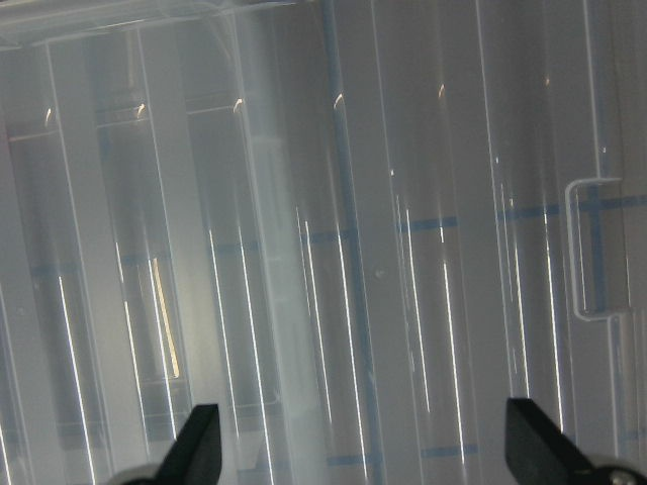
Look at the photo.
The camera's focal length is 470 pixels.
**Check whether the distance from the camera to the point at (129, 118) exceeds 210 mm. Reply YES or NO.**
YES

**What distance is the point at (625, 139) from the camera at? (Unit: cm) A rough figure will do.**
46 cm

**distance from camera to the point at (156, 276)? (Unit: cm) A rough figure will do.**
49 cm

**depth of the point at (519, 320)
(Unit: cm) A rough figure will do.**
47 cm

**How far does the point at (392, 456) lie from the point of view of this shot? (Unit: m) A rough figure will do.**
0.49 m

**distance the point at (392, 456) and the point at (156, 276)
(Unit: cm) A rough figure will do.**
31 cm

